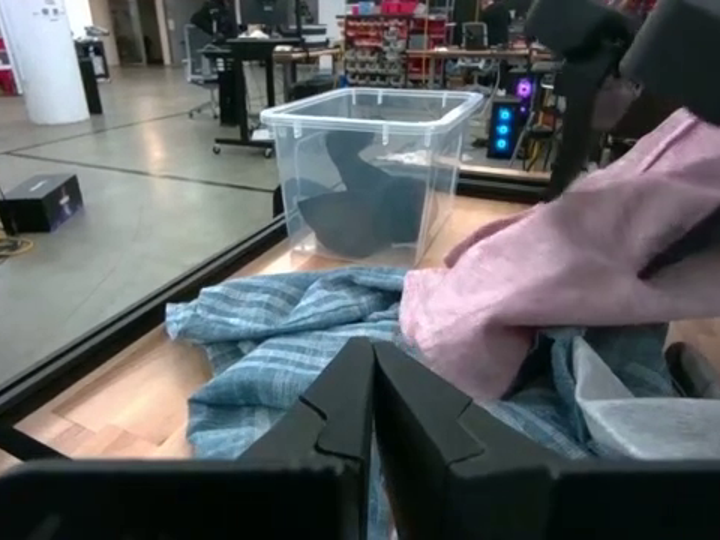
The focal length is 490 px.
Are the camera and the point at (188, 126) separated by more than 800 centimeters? nope
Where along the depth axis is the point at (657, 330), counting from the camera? Around 26.7 centimeters.
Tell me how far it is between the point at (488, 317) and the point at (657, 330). I get 9.7 centimeters.
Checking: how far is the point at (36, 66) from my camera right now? Its depth is about 475.6 centimeters.
